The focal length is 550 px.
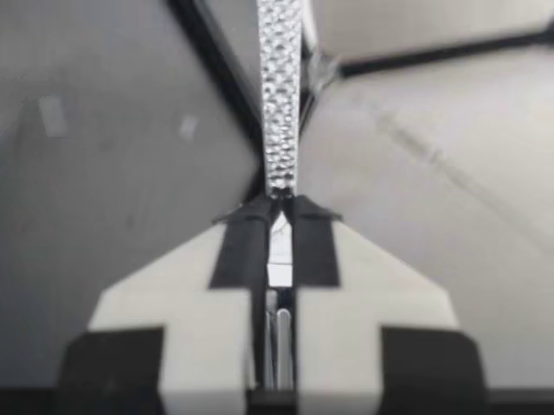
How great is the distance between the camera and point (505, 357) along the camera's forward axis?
476mm

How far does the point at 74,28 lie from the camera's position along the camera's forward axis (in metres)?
0.438

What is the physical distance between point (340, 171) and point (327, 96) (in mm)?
153

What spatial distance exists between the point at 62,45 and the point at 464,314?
417 millimetres

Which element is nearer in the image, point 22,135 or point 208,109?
point 22,135

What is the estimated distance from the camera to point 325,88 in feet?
2.602

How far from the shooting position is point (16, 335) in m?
0.391

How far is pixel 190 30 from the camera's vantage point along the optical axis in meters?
0.569

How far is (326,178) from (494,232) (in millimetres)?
220

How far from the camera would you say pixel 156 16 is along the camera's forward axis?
52.3 centimetres

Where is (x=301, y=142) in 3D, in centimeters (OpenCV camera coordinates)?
(3.7, -10.0, 75.3)

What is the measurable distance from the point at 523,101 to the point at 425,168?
13.7cm

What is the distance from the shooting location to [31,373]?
402mm

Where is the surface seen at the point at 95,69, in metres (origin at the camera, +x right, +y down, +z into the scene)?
(-0.148, -0.122, 0.458)

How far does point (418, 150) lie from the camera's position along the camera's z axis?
2.156 ft

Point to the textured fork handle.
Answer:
[281, 104]
